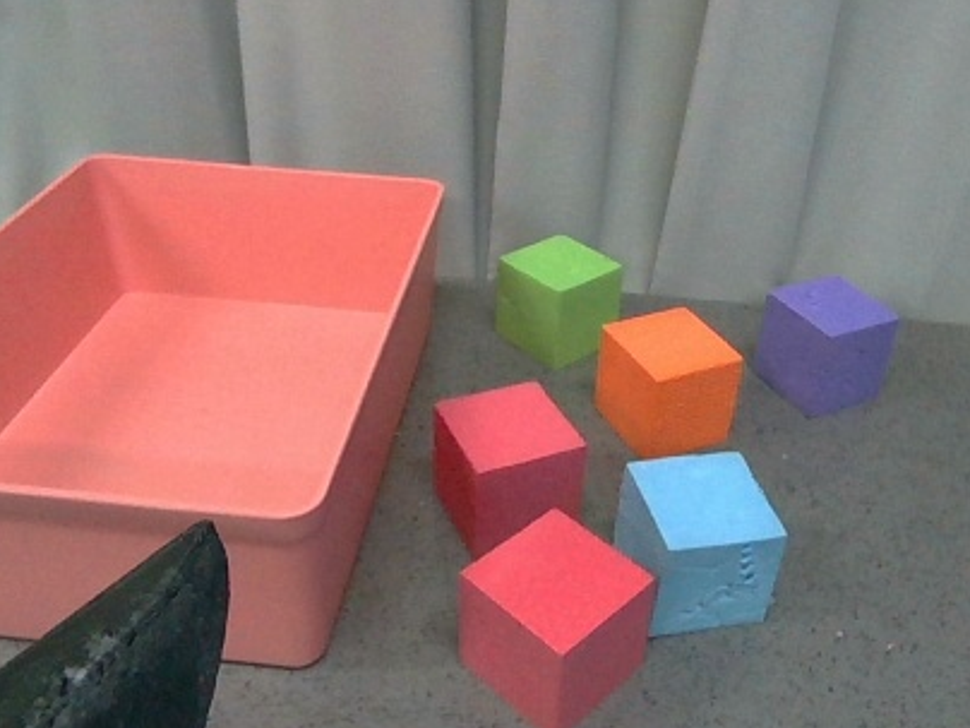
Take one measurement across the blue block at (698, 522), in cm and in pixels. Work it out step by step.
Physical size: about 8.1 cm
Edges: (689, 454), (713, 625)
Size in the image = sqrt((713 - 689)^2 + (625 - 454)^2) = 173 px
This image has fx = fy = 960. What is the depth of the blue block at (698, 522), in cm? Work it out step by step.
Distance from the camera = focal length * physical size / size in the image = 960 * 8.1 / 173 = 44.9 cm
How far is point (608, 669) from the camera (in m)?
0.407
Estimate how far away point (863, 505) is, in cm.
54.2
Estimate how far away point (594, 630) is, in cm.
38.1
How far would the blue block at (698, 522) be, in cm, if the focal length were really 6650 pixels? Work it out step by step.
Distance from the camera = focal length * physical size / size in the image = 6650 * 8.1 / 173 = 311.4 cm
